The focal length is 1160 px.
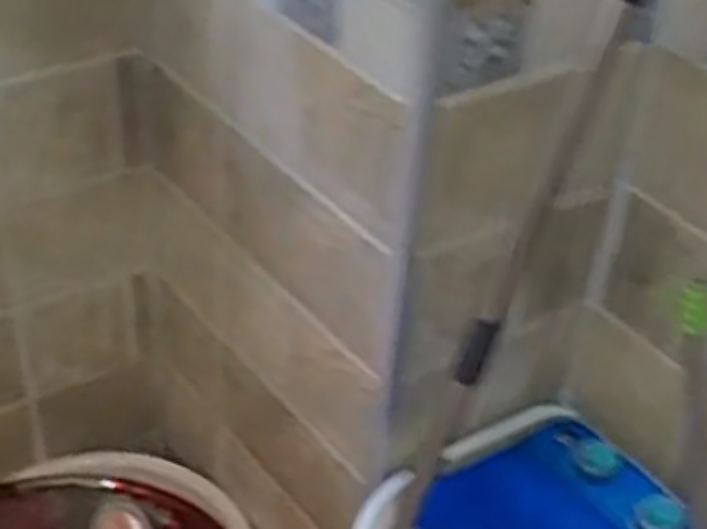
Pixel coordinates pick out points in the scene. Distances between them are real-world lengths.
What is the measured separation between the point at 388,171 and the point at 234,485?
626 mm

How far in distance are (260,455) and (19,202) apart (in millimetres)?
421

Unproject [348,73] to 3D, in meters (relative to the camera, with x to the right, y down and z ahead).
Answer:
(-0.005, -0.162, 1.022)

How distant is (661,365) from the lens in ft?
4.070

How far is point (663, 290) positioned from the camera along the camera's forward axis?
3.879 ft

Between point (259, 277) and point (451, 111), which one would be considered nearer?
point (451, 111)

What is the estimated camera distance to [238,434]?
146.1cm

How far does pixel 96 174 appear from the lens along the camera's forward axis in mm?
1410

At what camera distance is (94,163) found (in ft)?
4.588

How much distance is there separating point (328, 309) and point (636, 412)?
14.41 inches

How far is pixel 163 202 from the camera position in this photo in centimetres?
143.1

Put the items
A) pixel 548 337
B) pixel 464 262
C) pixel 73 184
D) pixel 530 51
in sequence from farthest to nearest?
pixel 73 184 → pixel 548 337 → pixel 464 262 → pixel 530 51

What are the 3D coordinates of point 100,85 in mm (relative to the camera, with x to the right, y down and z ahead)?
(-286, -201, 1336)

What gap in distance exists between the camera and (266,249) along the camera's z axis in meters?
1.251

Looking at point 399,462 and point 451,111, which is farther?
point 399,462

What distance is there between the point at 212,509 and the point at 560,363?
1.922 ft

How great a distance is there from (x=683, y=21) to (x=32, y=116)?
70.5 centimetres

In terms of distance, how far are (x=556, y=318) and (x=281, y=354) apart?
313mm

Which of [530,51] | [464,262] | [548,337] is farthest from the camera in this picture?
[548,337]

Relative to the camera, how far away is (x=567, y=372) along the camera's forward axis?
1261 millimetres

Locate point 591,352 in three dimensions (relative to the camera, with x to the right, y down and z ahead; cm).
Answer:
(25.4, 9.5, 124.7)

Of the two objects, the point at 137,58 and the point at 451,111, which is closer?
the point at 451,111

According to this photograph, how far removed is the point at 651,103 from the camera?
1059 millimetres
